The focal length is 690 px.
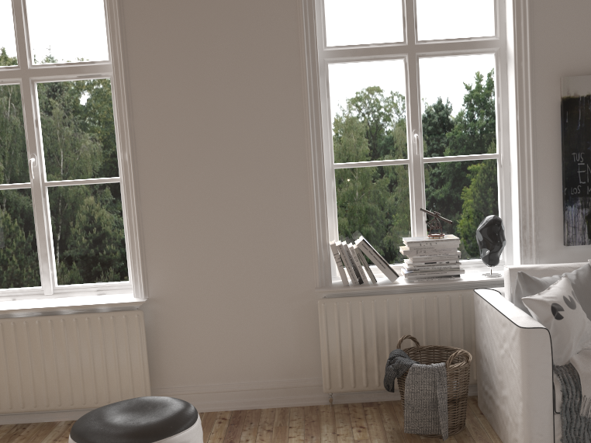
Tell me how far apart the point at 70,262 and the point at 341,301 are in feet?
5.24

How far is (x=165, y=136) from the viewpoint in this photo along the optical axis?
3745mm

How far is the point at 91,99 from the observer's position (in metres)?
3.94

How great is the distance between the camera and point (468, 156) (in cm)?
391

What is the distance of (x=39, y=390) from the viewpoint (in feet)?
12.5

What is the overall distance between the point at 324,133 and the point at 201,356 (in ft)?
4.71

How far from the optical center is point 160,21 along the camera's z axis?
3688mm

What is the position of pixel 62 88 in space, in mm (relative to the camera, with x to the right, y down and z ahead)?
(-1318, -750, 3937)

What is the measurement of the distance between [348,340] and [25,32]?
2.48 meters

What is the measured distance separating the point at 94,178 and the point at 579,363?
2.73 m

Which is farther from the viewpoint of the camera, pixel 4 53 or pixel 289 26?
pixel 4 53

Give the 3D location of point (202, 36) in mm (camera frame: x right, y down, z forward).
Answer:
(-493, -983, 3692)

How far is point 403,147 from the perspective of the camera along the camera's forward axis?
12.9ft

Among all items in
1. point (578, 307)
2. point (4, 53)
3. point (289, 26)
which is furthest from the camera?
point (4, 53)

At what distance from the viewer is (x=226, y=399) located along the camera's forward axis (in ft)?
12.7

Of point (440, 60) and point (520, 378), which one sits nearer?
point (520, 378)

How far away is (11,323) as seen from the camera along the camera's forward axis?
3.78 m

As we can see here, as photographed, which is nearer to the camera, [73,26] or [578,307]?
[578,307]

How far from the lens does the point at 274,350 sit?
384cm

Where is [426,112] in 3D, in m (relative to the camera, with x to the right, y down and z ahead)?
(0.75, -0.62, 3.91)

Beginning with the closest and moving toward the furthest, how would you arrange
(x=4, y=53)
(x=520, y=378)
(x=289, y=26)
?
(x=520, y=378)
(x=289, y=26)
(x=4, y=53)

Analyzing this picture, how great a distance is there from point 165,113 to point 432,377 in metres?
1.95

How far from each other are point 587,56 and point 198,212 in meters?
2.26
